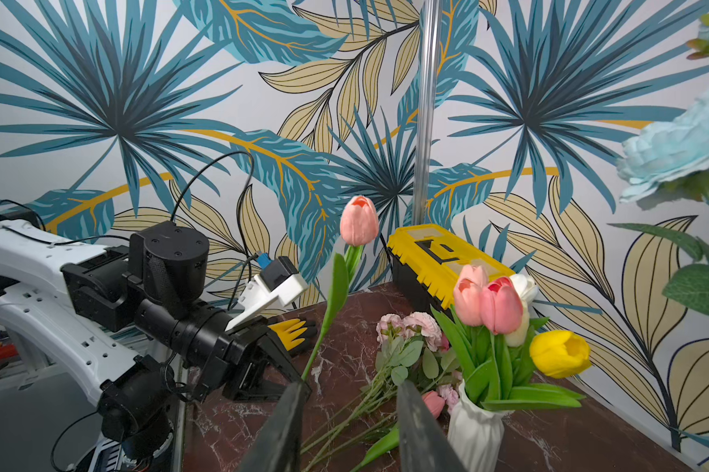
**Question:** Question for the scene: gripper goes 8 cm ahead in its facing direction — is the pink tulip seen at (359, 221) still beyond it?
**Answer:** yes

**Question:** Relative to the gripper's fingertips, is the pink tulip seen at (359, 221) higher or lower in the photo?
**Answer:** higher

